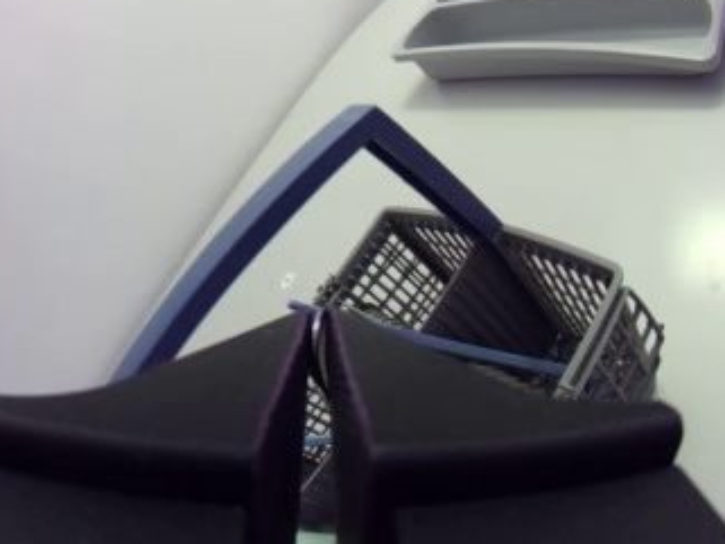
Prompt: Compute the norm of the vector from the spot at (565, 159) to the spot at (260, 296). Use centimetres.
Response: 33.7

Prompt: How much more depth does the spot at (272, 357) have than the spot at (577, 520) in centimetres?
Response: 3.4

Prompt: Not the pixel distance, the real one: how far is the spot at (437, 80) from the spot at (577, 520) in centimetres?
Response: 56.7

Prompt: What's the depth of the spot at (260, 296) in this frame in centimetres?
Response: 54.2

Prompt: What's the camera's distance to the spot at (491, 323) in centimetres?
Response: 24.6

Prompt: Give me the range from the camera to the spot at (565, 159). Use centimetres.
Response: 37.5

